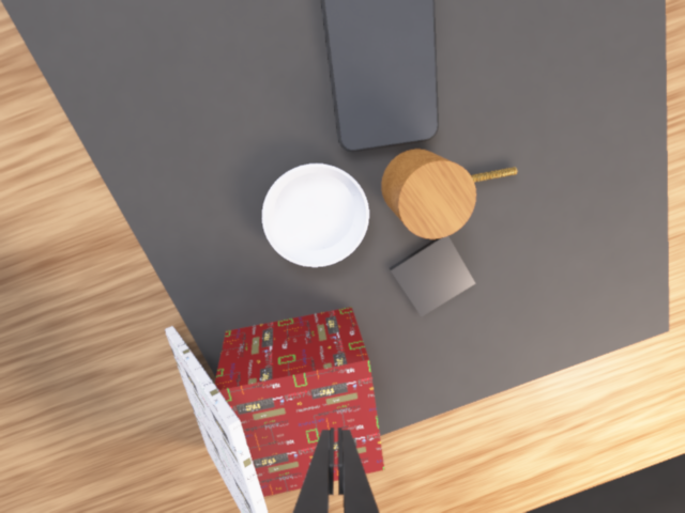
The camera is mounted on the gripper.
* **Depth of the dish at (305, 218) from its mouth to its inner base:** 12 mm
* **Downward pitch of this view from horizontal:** 67 degrees
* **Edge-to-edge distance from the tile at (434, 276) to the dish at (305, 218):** 40 mm
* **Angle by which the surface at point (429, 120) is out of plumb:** 90 degrees
